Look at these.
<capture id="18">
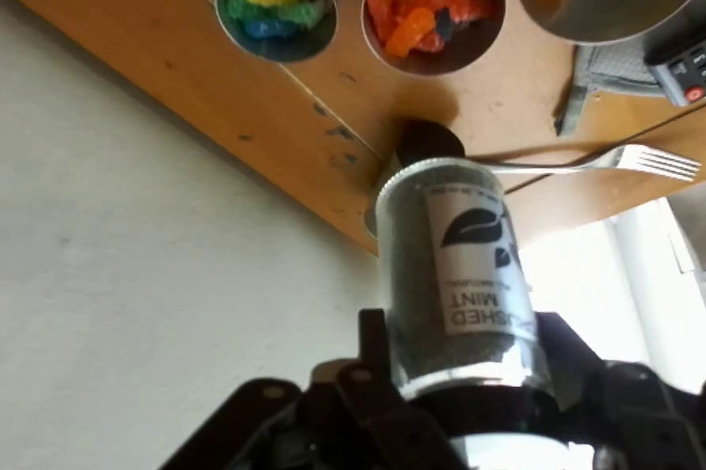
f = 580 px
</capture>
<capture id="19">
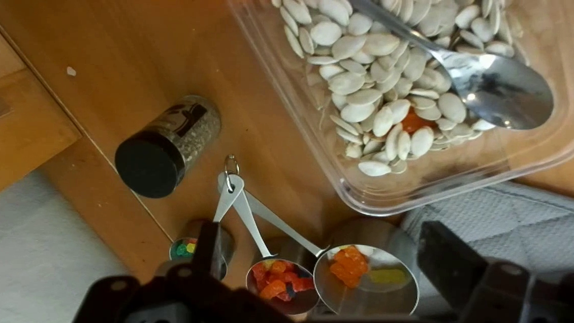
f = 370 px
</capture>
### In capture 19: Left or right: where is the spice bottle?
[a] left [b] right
[a]

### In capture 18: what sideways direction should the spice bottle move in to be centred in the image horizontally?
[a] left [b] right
[a]

